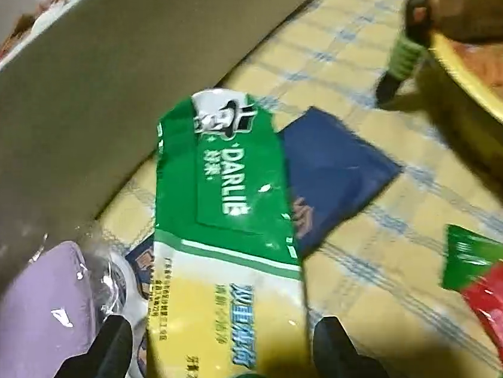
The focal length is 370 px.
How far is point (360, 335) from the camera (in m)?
0.124
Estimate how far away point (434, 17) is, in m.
0.122
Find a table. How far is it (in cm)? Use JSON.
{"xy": [373, 225], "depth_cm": 14.1}
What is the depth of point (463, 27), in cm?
12.1
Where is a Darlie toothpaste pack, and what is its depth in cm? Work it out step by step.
Position in the image: (231, 273)
Endpoints: (151, 285), (304, 280)
Apparent size = sqrt((304 - 151)^2 + (285 - 280)^2) = 153 px
Actual size ≈ 5.5 cm
Depth = focal length * actual size / apparent size = 370 * 5.5 / 153 = 13.3 cm
